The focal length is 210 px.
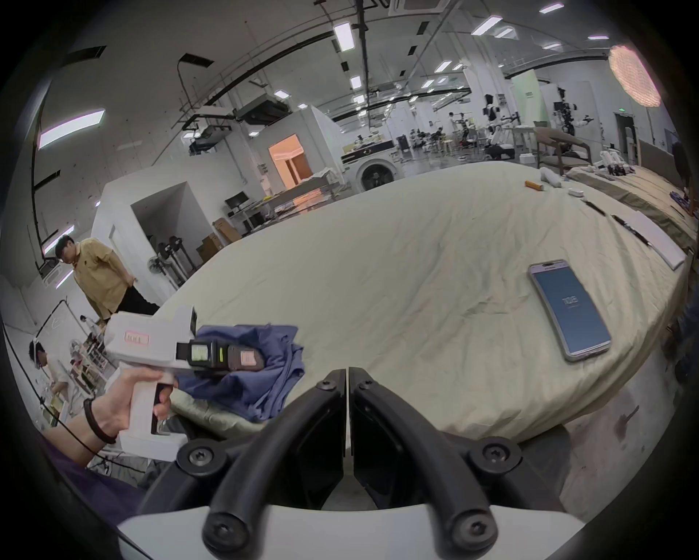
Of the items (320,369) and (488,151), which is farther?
(488,151)

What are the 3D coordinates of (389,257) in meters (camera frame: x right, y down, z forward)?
(0.078, -0.045, 0.398)

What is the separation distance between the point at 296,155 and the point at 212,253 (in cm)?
431.5

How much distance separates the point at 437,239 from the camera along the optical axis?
1.265 feet

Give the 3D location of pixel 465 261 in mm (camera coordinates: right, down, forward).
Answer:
(186, -30, 299)

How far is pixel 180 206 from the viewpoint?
4391 mm

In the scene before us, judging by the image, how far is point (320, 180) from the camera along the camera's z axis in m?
1.984

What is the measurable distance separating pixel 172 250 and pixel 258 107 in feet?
14.390

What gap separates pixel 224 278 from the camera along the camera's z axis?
0.719 meters

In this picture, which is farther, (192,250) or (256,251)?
(192,250)

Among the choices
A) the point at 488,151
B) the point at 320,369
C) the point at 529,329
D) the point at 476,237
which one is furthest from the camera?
the point at 488,151

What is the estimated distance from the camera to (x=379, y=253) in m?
0.423

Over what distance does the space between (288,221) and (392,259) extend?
36.48 inches

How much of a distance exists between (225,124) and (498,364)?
7809 mm

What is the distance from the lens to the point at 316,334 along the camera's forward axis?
0.991 ft

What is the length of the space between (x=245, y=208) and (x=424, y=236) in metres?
6.414

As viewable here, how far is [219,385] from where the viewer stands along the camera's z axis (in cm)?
21.4

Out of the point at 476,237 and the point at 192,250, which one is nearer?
the point at 476,237

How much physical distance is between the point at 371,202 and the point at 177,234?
6834 mm

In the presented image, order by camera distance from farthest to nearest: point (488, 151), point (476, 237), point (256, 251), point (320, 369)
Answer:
point (488, 151) → point (256, 251) → point (476, 237) → point (320, 369)

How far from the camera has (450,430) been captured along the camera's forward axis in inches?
5.44

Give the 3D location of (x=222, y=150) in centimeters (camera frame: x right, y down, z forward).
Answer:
(-428.5, -436.6, 521.9)

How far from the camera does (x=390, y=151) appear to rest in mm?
1834
